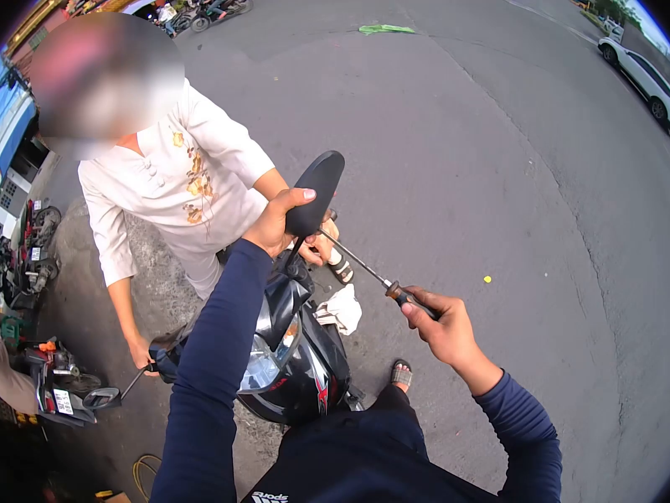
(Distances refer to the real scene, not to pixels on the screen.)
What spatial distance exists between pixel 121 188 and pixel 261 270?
1.602 ft

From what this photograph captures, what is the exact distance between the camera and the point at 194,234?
68.5cm

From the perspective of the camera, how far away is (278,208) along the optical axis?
31.6 centimetres

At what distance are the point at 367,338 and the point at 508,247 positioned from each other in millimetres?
1094

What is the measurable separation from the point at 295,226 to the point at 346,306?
1.954ft

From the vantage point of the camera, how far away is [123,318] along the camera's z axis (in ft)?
1.549

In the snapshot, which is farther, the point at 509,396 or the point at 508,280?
the point at 508,280

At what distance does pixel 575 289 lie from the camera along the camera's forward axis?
124.2 cm

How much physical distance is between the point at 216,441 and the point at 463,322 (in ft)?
1.152

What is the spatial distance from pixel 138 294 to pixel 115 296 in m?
1.414

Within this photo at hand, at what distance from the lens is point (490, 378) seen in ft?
0.896

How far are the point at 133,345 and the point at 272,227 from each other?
52.7 centimetres

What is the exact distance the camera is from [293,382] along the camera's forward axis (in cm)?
59.6

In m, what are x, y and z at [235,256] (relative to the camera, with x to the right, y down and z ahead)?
(-0.134, 0.006, 0.330)

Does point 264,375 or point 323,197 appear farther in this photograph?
point 264,375

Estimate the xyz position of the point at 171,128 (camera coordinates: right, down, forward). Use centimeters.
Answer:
(-38.0, -29.1, 46.5)

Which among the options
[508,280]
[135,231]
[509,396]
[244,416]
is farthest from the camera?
[135,231]

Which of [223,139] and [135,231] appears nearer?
[223,139]

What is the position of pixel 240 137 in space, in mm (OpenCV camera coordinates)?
(-222, -269, 537)

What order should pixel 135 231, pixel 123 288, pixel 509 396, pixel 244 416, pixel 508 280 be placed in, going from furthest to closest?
pixel 135 231
pixel 508 280
pixel 244 416
pixel 123 288
pixel 509 396

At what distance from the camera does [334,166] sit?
347 millimetres

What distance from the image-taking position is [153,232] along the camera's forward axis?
1.679m

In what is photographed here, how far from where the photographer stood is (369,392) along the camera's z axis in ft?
4.100
